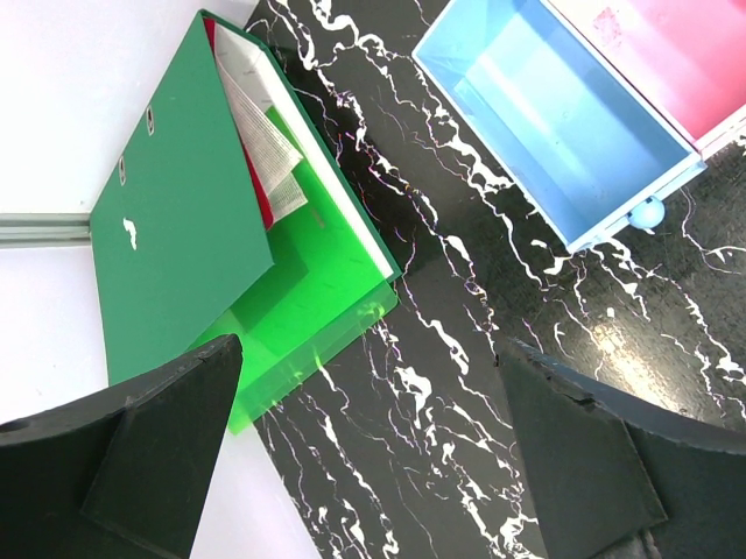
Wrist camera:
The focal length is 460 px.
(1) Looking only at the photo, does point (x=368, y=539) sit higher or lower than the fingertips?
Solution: lower
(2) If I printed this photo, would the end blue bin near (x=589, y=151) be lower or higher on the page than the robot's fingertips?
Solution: higher
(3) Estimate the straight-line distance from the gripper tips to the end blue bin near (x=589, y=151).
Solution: 24.1 centimetres
